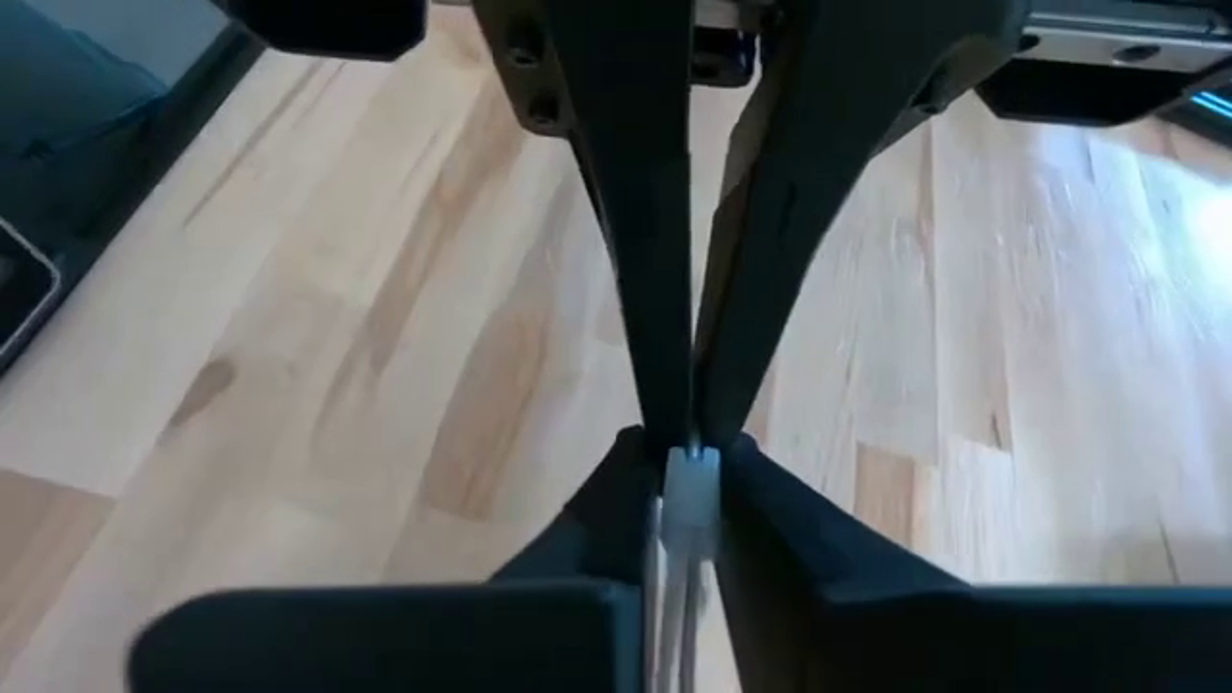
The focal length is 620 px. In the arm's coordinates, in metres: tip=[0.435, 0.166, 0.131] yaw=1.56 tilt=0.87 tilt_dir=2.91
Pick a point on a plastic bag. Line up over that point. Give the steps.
Plastic bag: at (686, 505)
Where the gripper would land: (687, 455)
Gap right in the image ≈ -0.005 m
Gap up in the image ≈ -0.011 m
Image right, in the arm's axes = (cos(yaw), sin(yaw)) = (cos(1.56), sin(1.56)) = (0.011, 1.000)
Image up, in the arm's axes = (-sin(yaw), cos(yaw)) = (-1.000, 0.011)
Move = gap right * image right + gap up * image up = -0.005 * (0.011, 1.000) + (-0.011) * (-1.000, 0.011) = (0.011, -0.005) m
New position = tip + move = (0.435, 0.166) + (0.011, -0.005) = (0.446, 0.161) m
Distance to move = sqrt(0.011^2 + (-0.005)^2) = 0.012 m
Lined up before the move (within 0.02 m)? 0.012 < 0.02, so yes
